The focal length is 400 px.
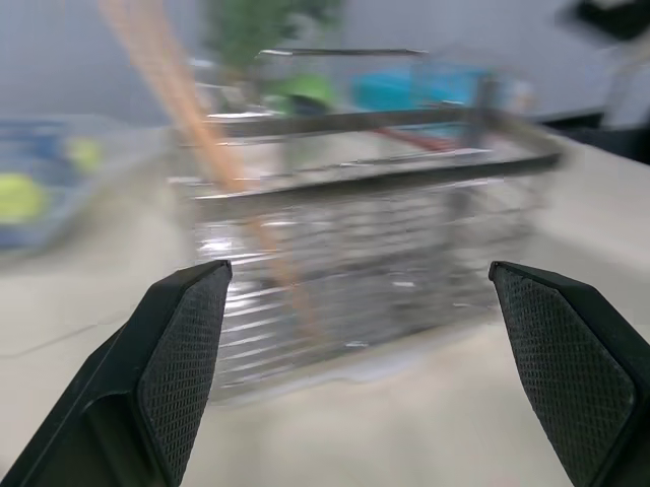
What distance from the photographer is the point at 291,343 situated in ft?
0.812

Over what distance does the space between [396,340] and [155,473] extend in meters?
0.225

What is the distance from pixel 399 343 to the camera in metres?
0.274

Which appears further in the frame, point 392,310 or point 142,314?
point 392,310

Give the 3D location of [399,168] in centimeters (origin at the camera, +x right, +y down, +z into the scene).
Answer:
(3.3, -3.4, 17.7)

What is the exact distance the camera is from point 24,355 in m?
0.258

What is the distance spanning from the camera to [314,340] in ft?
0.824

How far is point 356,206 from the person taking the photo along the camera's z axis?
0.204 m

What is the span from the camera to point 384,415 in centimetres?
23.2

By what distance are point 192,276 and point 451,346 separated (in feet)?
0.775

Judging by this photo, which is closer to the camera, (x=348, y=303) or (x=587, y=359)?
(x=587, y=359)

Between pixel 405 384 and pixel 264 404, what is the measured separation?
88 mm

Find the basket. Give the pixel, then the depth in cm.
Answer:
(377, 264), 23.2 cm

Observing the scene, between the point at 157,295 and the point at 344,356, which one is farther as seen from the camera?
the point at 344,356

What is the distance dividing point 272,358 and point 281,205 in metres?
0.122

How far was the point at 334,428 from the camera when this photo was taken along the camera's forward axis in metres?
0.224

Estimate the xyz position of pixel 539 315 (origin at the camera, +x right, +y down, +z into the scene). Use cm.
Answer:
(4.4, 1.4, 8.1)

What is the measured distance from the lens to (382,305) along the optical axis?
0.253 m
